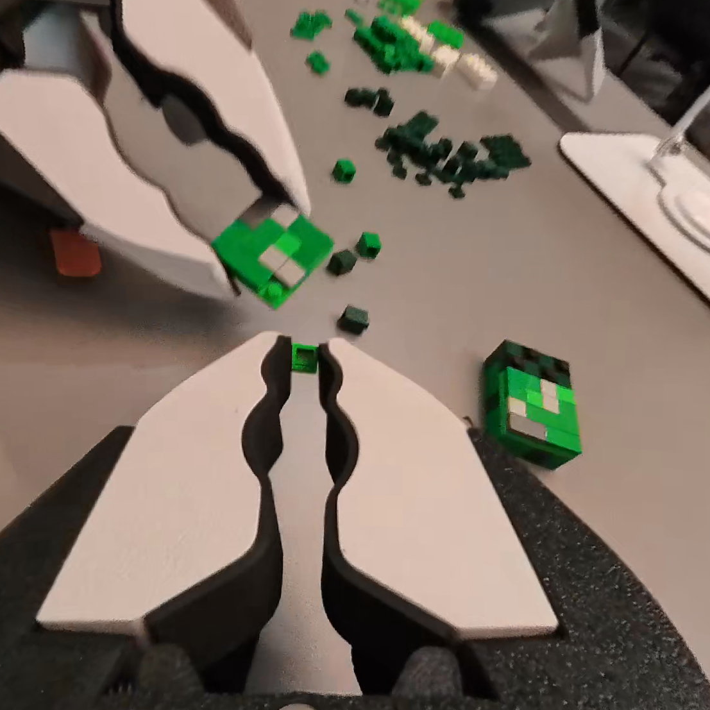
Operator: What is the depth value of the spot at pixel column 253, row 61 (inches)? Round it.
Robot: 7 inches.
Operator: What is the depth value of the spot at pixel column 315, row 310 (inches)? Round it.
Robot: 9 inches.
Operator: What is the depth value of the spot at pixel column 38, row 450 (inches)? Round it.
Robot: 6 inches.
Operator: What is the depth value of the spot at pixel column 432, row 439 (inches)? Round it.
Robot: 4 inches.
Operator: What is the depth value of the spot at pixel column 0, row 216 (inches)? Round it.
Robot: 8 inches.
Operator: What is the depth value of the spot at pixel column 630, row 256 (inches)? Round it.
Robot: 15 inches.
